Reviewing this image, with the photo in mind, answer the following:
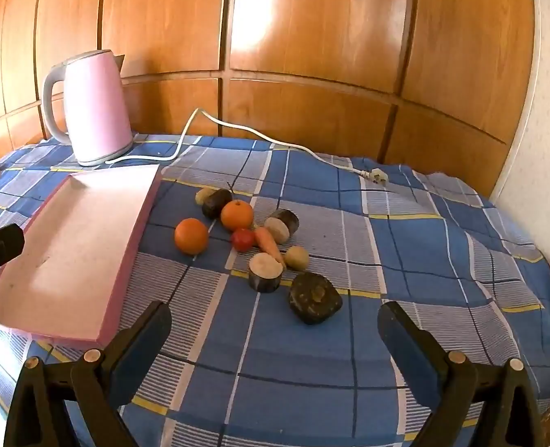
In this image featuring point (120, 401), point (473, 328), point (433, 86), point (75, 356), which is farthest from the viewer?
point (433, 86)

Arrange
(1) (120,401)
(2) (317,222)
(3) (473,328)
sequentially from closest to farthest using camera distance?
(1) (120,401) → (3) (473,328) → (2) (317,222)

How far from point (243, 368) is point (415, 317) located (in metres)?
0.18

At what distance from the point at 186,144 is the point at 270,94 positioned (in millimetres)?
210

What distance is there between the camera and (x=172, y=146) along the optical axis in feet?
1.60

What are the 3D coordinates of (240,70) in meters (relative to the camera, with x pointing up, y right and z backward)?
(0.333, -0.074, -0.469)

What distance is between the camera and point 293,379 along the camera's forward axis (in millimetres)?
167

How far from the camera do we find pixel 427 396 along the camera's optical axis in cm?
5.5

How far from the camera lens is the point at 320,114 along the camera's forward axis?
506mm

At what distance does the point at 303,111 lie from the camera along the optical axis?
20.04 inches

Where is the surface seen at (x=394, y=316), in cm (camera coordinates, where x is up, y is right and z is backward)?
(-3.6, 4.7, -8.6)

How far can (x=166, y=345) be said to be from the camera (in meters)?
0.18

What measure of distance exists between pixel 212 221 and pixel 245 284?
11.1cm

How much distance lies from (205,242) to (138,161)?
0.967ft

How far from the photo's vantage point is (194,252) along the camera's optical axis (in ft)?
0.84

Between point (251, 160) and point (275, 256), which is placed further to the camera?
point (251, 160)

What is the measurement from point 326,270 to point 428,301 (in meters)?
0.13

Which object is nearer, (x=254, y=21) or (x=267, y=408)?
(x=267, y=408)

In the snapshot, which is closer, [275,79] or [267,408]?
[267,408]

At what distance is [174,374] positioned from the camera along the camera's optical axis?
157 mm

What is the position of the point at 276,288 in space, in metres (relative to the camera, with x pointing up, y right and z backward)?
(-0.064, 0.002, -0.242)

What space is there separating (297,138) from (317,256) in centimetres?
34.7

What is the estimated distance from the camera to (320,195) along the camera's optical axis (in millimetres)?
396
